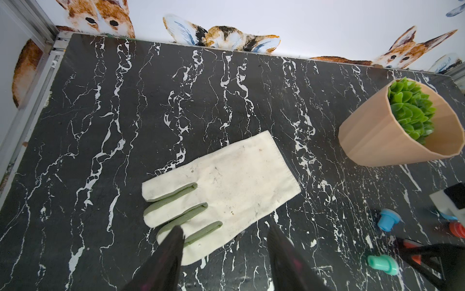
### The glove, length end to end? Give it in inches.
Along its longest axis, the glove measures 8.9 inches.

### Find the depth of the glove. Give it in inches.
The glove has a depth from the camera of 10.8 inches.

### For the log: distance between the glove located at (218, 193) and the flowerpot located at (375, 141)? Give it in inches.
Going straight from the glove located at (218, 193) to the flowerpot located at (375, 141) covers 11.2 inches.

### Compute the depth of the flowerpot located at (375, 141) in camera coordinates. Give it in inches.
Looking through the camera, the flowerpot located at (375, 141) is about 11.1 inches away.

